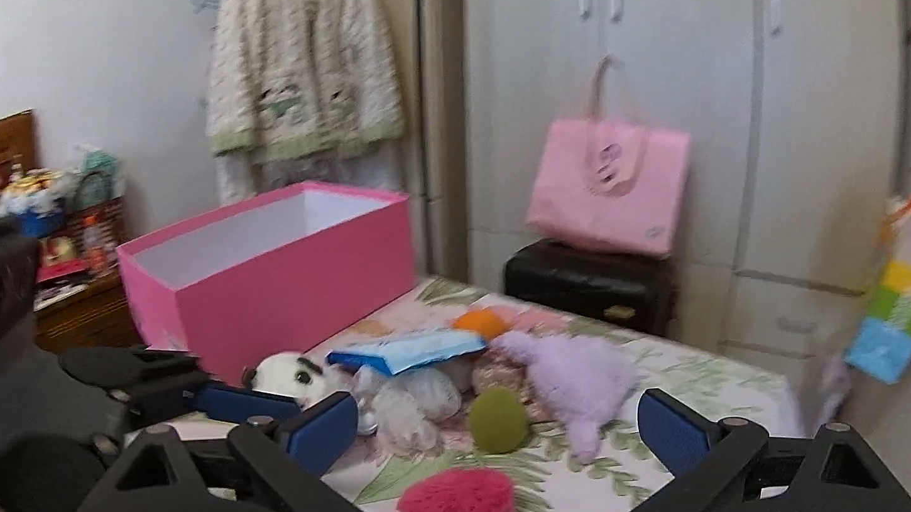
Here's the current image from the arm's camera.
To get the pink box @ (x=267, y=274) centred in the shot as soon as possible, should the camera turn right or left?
Left.
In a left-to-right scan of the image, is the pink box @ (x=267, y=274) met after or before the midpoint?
Before.
